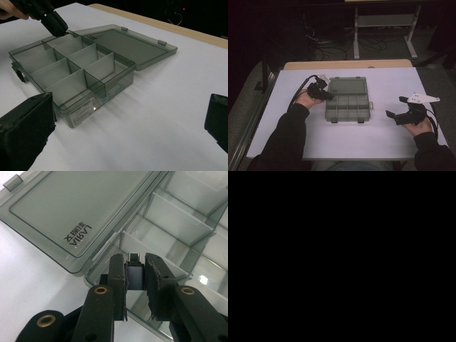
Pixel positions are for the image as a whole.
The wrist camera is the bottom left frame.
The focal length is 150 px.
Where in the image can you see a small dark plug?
(134, 273)

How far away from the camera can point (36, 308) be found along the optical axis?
0.474 ft

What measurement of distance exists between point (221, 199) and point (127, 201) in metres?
0.097

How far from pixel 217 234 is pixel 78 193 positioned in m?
0.149

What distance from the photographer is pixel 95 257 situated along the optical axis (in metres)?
0.122

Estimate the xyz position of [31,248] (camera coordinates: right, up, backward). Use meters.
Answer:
(-0.085, 0.008, -0.162)

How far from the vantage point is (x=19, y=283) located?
15.1cm

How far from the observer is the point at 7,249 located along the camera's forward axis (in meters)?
0.160

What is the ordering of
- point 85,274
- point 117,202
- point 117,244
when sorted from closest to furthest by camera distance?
point 85,274 → point 117,244 → point 117,202

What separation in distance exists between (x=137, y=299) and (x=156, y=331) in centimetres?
4.5

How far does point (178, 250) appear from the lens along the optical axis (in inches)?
6.41

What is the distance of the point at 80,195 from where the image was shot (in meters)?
0.178

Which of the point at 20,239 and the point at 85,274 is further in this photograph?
the point at 20,239

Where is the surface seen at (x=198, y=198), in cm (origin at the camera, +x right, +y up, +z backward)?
(9.3, 6.4, -16.5)

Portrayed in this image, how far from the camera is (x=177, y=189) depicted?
0.173m

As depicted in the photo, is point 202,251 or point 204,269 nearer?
point 202,251

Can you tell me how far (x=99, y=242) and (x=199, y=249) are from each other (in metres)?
0.092

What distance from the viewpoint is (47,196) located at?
17.7 cm
